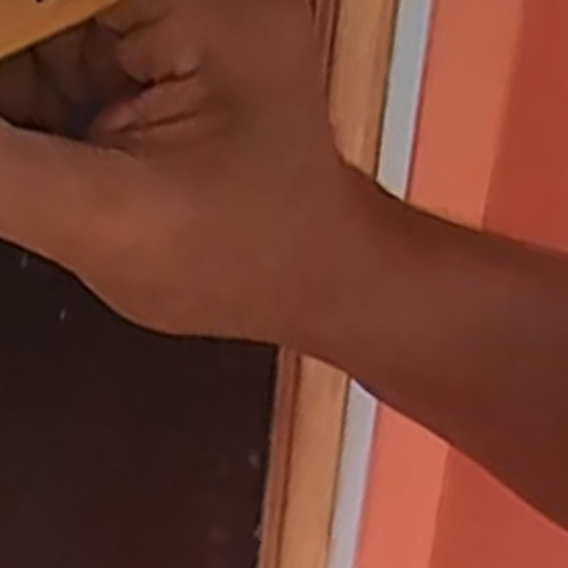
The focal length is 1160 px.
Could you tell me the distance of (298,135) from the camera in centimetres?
25.3

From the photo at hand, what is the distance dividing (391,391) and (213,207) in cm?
11.3

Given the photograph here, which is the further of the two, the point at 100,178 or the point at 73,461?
the point at 73,461

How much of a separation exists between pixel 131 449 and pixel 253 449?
3.54 inches

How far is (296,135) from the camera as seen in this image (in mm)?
252

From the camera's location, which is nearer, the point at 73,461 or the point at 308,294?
the point at 308,294

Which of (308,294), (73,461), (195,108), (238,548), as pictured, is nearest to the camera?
(195,108)

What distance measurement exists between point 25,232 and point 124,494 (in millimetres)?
327

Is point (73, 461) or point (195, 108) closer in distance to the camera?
point (195, 108)

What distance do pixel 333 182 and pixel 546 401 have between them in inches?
4.14

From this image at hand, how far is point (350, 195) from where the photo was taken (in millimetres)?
291

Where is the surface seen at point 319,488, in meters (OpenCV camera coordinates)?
(0.020, 0.116, 0.658)

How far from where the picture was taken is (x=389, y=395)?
34.2cm

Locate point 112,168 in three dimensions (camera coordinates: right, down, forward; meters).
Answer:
(-0.037, -0.025, 0.245)

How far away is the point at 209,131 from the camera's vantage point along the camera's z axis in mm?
241

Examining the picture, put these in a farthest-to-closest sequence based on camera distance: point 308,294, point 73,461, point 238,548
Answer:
point 238,548, point 73,461, point 308,294

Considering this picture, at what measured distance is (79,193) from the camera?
244 millimetres

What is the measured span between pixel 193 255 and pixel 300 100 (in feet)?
0.135

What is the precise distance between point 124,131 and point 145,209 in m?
0.018

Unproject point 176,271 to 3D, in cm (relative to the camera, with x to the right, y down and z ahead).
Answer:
(-2.4, -0.3, 25.5)

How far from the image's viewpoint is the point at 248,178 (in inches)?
9.81

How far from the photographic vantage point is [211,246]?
25.4 centimetres

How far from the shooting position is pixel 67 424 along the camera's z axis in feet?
1.708
